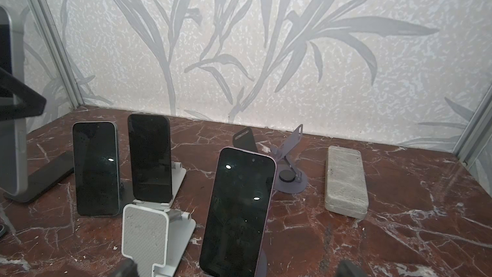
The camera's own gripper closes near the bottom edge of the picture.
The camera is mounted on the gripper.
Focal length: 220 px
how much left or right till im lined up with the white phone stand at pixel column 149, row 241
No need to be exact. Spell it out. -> Eleven centimetres left
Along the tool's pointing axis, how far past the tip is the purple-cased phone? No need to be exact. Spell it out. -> Thirteen centimetres
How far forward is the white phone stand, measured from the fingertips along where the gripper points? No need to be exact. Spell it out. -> Thirteen centimetres
